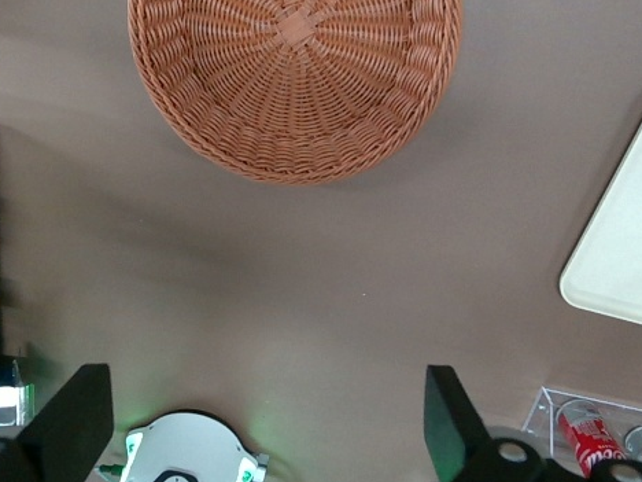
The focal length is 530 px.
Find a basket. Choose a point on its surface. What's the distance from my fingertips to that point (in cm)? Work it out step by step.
Where the fingertips would meet: pixel (272, 373), depth ≈ 16.3 cm
Basket: pixel (295, 2), depth ≈ 49.7 cm
Forward = object depth - fingertip depth = 49.7 - 16.3 = 33.4 cm
Right of the fingertips ≈ -0.4 cm
Down from the fingertips ≈ -24.0 cm
Total distance = sqrt(forward^2 + right^2 + down^2) = sqrt(33.4^2 + (-0.4)^2 + (-24.0)^2) = 41.1 cm
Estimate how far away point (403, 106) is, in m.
0.51
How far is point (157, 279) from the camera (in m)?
0.65
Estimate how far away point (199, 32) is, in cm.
51.4
